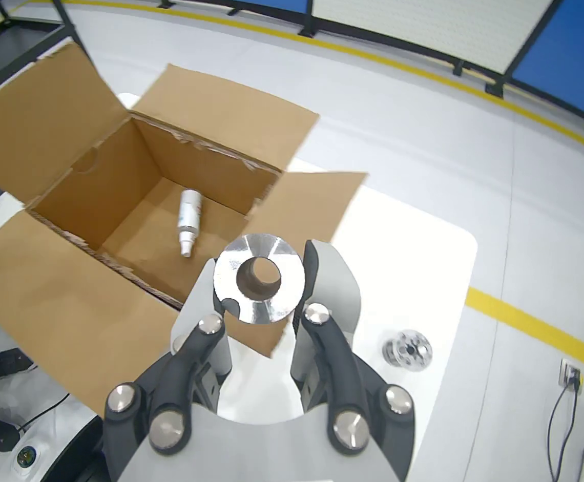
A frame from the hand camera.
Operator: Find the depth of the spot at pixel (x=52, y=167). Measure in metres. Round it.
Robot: About 0.33 metres from the camera.
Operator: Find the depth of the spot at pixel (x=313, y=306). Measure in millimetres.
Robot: I'd say 87 millimetres.
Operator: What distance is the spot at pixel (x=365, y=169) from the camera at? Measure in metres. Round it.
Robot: Close to 1.46 metres.
